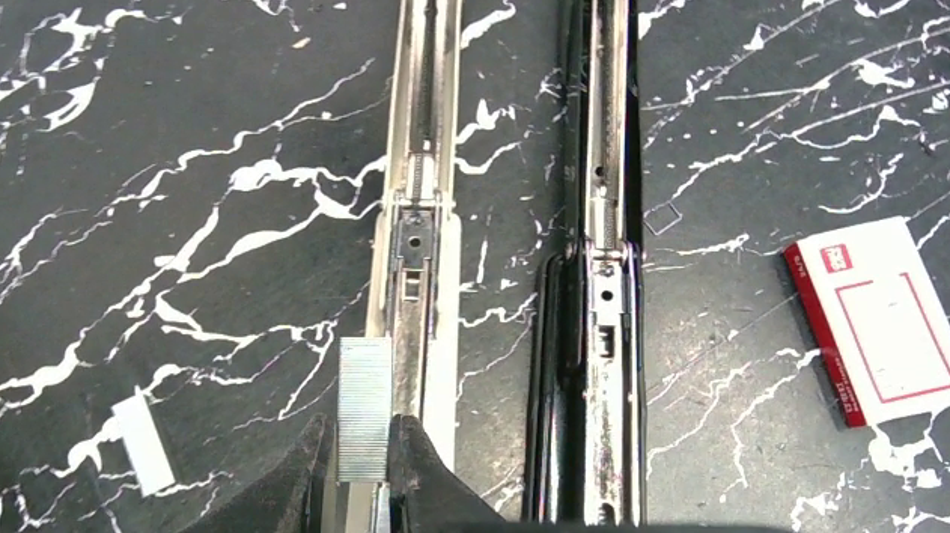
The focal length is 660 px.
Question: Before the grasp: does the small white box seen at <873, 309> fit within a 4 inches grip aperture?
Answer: Yes

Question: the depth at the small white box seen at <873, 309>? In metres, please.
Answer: The depth is 0.225 metres.

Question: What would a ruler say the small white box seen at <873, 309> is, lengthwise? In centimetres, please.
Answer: close to 6.7 centimetres

